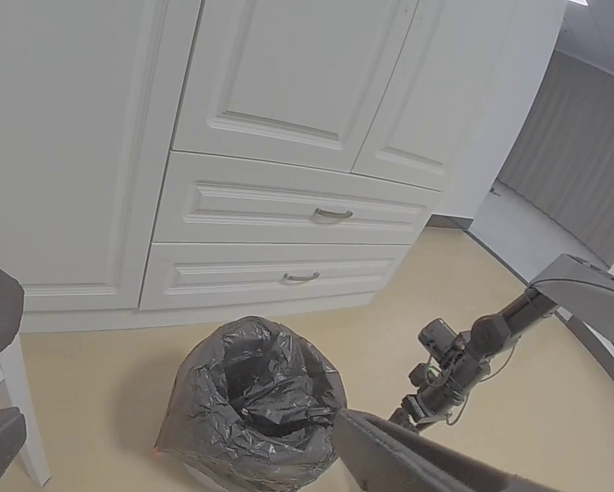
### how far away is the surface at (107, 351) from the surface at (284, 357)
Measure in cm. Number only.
39.1

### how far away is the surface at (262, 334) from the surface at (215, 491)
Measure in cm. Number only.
30.2

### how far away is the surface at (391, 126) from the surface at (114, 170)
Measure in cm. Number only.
56.9

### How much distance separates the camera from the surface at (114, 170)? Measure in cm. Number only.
45.7

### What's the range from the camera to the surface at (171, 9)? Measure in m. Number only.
0.372

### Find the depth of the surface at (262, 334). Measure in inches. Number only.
21.8

